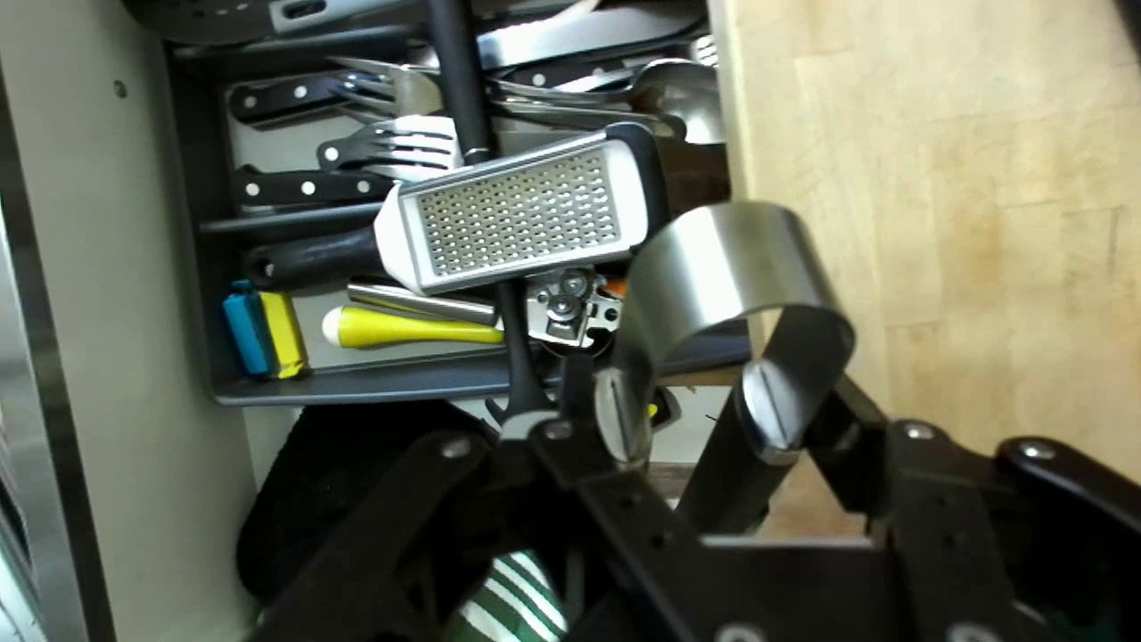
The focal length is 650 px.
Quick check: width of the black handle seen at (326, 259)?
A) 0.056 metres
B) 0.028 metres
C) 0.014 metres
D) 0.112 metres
B) 0.028 metres
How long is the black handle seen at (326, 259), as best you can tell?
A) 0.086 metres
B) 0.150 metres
A) 0.086 metres
